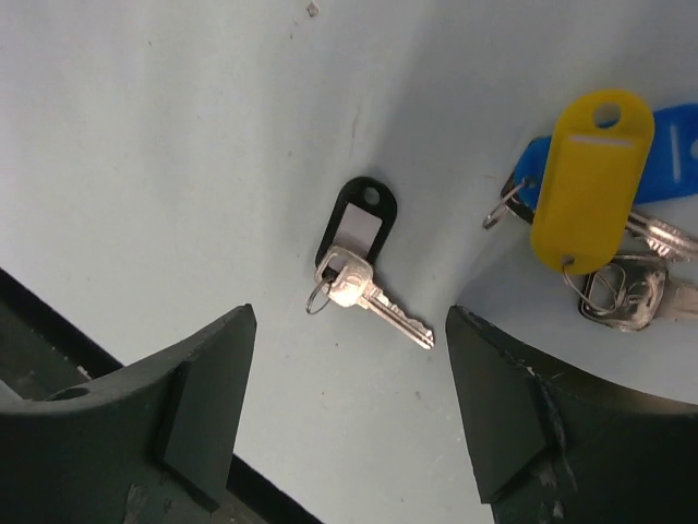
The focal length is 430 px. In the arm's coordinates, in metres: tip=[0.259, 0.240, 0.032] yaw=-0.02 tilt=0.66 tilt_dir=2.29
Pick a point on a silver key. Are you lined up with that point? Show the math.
Silver key: pixel (352, 288)
Spot straight below the gripper: (367, 296)
Gap right in the image ~ -0.004 m
Gap up in the image ~ 0.004 m
Image right, in the arm's axes = (cos(yaw), sin(yaw)) = (cos(-0.02), sin(-0.02)) = (1.000, -0.020)
Image up, in the arm's axes = (-sin(yaw), cos(yaw)) = (0.020, 1.000)
Move = gap right * image right + gap up * image up = -0.004 * (1.000, -0.020) + 0.004 * (0.020, 1.000) = (-0.004, 0.004) m
New position = tip + move = (0.259, 0.240) + (-0.004, 0.004) = (0.255, 0.244) m
Distance to move = sqrt((-0.004)**2 + 0.004**2) = 0.006 m
Lined up (within 0.02 m)? 0.006 < 0.02, so yes
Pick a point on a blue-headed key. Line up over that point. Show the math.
Blue-headed key: pixel (670, 175)
Spot straight below the gripper: (367, 296)
Gap right in the image ~ 0.083 m
Gap up in the image ~ 0.054 m
Image right, in the arm's axes = (cos(yaw), sin(yaw)) = (cos(-0.02), sin(-0.02)) = (1.000, -0.020)
Image up, in the arm's axes = (-sin(yaw), cos(yaw)) = (0.020, 1.000)
Move = gap right * image right + gap up * image up = 0.083 * (1.000, -0.020) + 0.054 * (0.020, 1.000) = (0.084, 0.052) m
New position = tip + move = (0.259, 0.240) + (0.084, 0.052) = (0.343, 0.292) m
Distance to move = sqrt(0.084**2 + 0.052**2) = 0.099 m
Lined up before moving (within 0.02 m)? 0.099 >= 0.02, so no
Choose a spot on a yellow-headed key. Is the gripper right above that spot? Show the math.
Yellow-headed key: pixel (594, 166)
Spot straight below the gripper: (367, 296)
Gap right in the image ~ 0.066 m
Gap up in the image ~ 0.055 m
Image right, in the arm's axes = (cos(yaw), sin(yaw)) = (cos(-0.02), sin(-0.02)) = (1.000, -0.020)
Image up, in the arm's axes = (-sin(yaw), cos(yaw)) = (0.020, 1.000)
Move = gap right * image right + gap up * image up = 0.066 * (1.000, -0.020) + 0.055 * (0.020, 1.000) = (0.067, 0.054) m
New position = tip + move = (0.259, 0.240) + (0.067, 0.054) = (0.326, 0.294) m
Distance to move = sqrt(0.067**2 + 0.054**2) = 0.086 m
Lined up (within 0.02 m)? 0.086 >= 0.02, so no
